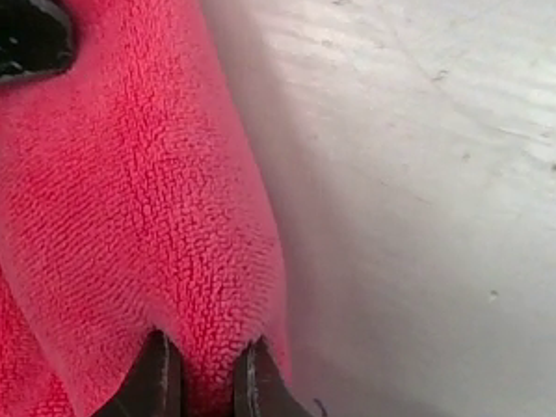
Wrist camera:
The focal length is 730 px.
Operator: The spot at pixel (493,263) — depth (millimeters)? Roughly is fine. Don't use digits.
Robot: One hundred sixty-five millimetres.
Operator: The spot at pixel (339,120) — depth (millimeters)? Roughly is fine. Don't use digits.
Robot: One hundred seventy-eight millimetres.
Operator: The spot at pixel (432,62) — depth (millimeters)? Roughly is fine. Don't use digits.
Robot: One hundred seventy-one millimetres.
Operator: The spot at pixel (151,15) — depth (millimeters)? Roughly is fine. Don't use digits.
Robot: One hundred fifty-three millimetres.
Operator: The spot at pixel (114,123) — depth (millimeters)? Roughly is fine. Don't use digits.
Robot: One hundred forty-five millimetres.
